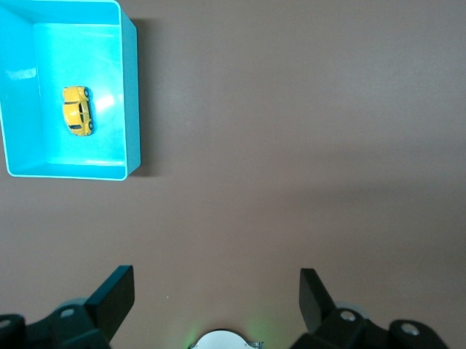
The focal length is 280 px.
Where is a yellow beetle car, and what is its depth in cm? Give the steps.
Location: (76, 110)
Edges: (74, 86), (80, 135)
Size in the image = √((80 - 74)² + (135 - 86)²) = 49 px
Physical size ≈ 10.4 cm
Depth = focal length × physical size / size in the image = 280 × 10.4 / 49 = 59.4 cm
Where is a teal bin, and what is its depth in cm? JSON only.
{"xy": [60, 43], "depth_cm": 59.4}
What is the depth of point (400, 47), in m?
0.576
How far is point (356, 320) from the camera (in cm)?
10.2
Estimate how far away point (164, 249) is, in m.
0.680
